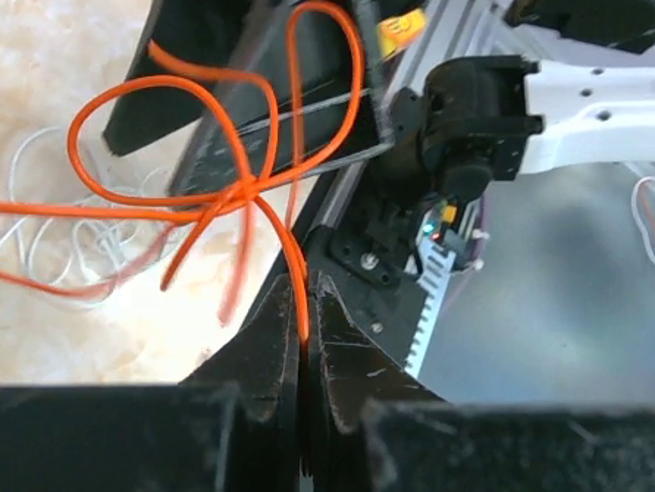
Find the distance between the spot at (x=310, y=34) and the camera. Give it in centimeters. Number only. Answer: 18.4
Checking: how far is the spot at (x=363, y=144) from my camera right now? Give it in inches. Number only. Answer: 8.0
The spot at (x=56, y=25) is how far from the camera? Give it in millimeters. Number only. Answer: 383
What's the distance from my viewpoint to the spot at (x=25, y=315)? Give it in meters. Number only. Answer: 0.330
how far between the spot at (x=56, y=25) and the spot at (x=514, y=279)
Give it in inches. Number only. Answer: 17.6
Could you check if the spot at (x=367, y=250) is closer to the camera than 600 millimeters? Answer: yes
